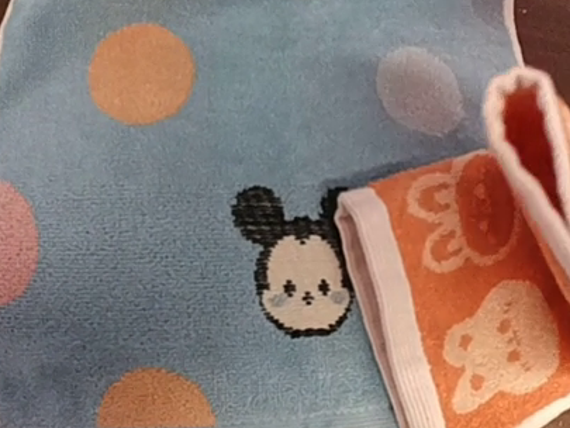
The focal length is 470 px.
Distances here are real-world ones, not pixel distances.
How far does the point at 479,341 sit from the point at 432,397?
0.098ft

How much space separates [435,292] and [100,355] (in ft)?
0.409

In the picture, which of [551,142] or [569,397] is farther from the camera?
[569,397]

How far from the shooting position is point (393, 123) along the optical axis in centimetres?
20.0

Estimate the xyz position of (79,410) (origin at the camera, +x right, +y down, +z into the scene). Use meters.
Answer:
(-0.074, 0.068, 0.148)

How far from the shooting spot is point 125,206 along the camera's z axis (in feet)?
0.555

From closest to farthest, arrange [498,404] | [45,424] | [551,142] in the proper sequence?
1. [551,142]
2. [45,424]
3. [498,404]

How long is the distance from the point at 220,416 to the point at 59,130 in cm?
12.3

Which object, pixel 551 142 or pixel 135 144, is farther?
pixel 135 144

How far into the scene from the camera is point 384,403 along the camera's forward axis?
173 millimetres

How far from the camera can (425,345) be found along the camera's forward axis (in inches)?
6.48

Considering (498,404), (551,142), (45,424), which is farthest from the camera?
(498,404)

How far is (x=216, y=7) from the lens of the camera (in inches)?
7.59

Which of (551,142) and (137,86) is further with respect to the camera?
(137,86)

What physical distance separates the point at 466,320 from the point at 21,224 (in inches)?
6.81

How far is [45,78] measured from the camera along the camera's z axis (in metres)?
0.171

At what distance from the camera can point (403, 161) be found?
0.643ft

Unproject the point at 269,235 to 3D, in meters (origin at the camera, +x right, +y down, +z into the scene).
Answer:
(-0.006, 0.008, 0.177)

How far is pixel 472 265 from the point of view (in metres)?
0.175

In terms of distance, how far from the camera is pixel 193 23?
193 millimetres

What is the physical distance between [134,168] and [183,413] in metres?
0.091

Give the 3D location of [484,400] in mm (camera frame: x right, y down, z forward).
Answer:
(79, 74, 166)

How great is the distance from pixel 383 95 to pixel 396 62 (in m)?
0.020
